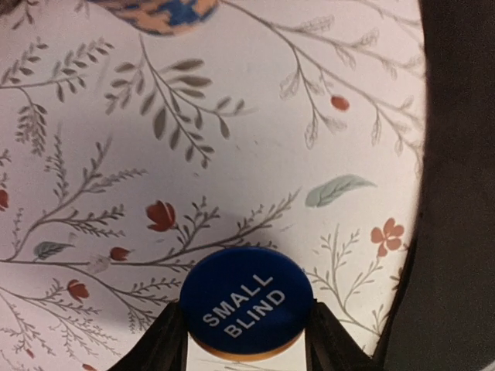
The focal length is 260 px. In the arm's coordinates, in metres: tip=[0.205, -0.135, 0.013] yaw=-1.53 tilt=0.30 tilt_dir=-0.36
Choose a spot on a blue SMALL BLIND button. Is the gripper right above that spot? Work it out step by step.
Blue SMALL BLIND button: at (246, 297)
Going straight down, the gripper lands at: (246, 315)
Gap right in the image ≈ -0.001 m
Gap up in the image ≈ 0.015 m
Image right, in the arm's axes = (cos(yaw), sin(yaw)) = (cos(-1.53), sin(-1.53)) = (0.041, -0.999)
Image up, in the arm's axes = (-sin(yaw), cos(yaw)) = (0.999, 0.041)
Move = gap right · image right + gap up · image up = -0.001 · (0.041, -0.999) + 0.015 · (0.999, 0.041) = (0.015, 0.002) m
New position = tip + move = (0.205, -0.135) + (0.015, 0.002) = (0.220, -0.133) m
Length of the move = √(0.015² + 0.002²) = 0.015 m
Lined up (within 0.02 m)? 0.015 < 0.02, so yes
